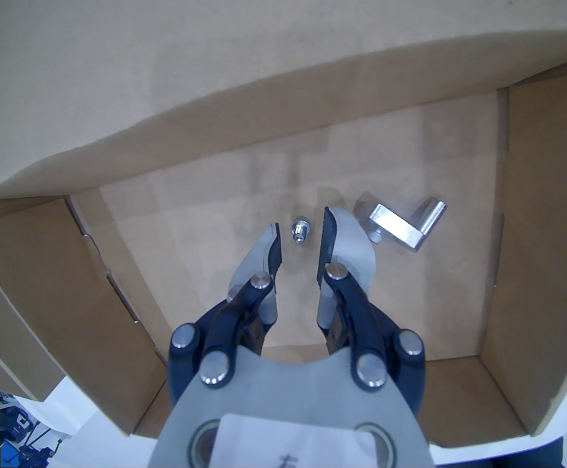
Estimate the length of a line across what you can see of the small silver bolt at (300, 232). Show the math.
True size ≈ 1.7 cm
Edge pixels: (300, 216), (300, 243)
Size in the image = 243 - 216 = 27 px
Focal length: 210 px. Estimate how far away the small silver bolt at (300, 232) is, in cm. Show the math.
Depth = focal length * true size / size in the image = 210 * 1.7 / 27 = 13.2 cm
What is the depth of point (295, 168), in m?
0.133
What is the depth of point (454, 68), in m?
0.074
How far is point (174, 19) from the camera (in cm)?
6.2
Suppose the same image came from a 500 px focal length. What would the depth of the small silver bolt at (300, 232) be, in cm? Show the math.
Depth = focal length * true size / size in the image = 500 * 1.7 / 27 = 31.5 cm
